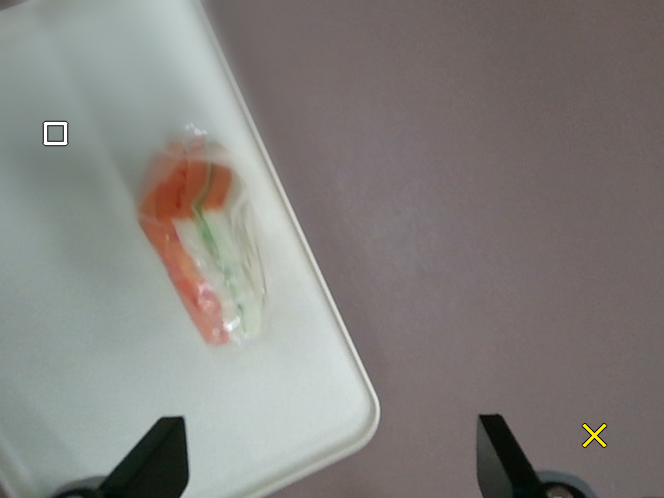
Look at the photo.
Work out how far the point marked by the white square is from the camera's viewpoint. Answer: approx. 13.7in
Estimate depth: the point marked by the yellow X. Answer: approx. 16.9in
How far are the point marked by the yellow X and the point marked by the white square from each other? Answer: approx. 19.6in
